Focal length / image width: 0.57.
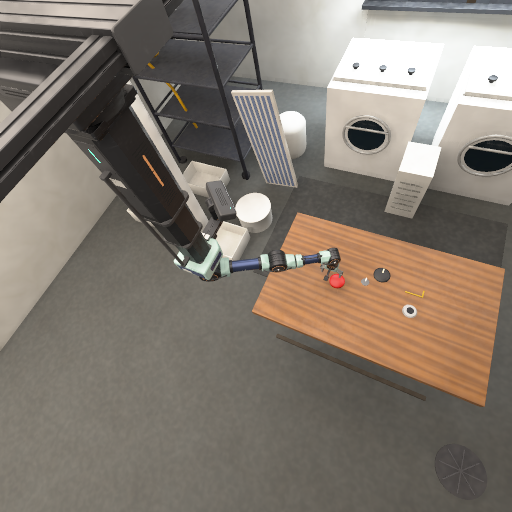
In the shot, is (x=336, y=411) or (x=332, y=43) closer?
(x=336, y=411)

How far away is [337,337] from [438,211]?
76.07 inches

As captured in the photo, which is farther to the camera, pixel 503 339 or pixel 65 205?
pixel 65 205

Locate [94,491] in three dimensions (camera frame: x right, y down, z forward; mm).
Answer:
(-1257, 1832, 2350)

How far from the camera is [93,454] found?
2.471 metres

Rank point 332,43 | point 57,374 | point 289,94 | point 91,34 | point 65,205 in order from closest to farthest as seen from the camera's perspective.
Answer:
1. point 91,34
2. point 57,374
3. point 65,205
4. point 332,43
5. point 289,94

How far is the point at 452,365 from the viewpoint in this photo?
160.0 centimetres

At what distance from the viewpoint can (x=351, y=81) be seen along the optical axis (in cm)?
253.4

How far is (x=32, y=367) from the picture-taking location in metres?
2.912

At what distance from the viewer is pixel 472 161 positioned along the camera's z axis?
258.4 centimetres

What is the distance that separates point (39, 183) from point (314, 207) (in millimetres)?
2709

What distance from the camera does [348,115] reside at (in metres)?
2.715

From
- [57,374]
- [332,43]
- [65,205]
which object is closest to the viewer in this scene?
[57,374]

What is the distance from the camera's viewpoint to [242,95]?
2481mm

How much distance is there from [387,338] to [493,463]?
1284 mm

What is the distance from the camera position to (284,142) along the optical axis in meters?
2.739

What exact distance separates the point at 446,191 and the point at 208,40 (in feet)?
8.318

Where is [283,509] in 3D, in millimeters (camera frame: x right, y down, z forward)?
(191, 1764, 2102)

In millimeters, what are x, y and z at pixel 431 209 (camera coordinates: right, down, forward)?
(1698, -450, 2922)

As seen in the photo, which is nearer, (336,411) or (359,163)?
(336,411)

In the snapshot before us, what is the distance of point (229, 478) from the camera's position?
7.340ft

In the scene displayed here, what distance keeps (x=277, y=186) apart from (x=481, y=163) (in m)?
1.866

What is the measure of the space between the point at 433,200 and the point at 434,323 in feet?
5.703
